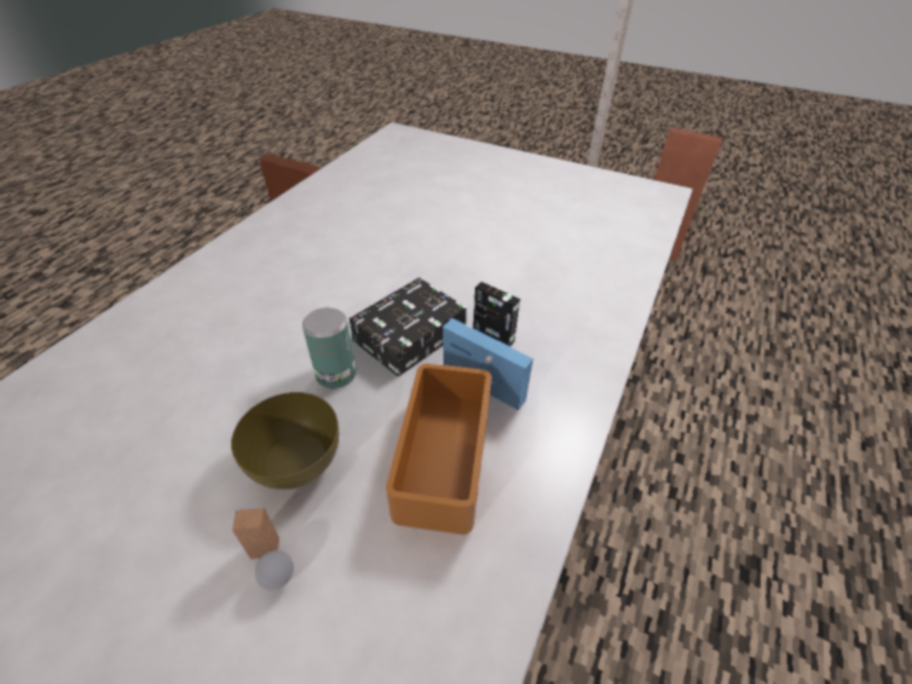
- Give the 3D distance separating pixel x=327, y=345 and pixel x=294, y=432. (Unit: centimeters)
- 13.7 cm
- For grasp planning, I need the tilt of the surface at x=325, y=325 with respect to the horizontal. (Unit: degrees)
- 1 degree
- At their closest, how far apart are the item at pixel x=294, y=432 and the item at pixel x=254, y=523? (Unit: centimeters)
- 4.4 cm
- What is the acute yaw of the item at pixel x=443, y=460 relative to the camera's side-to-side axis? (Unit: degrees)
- 82 degrees
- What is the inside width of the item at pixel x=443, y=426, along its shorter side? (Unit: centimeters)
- 9.4 cm
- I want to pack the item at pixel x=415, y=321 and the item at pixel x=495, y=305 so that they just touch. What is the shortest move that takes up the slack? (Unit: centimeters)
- 1.1 cm
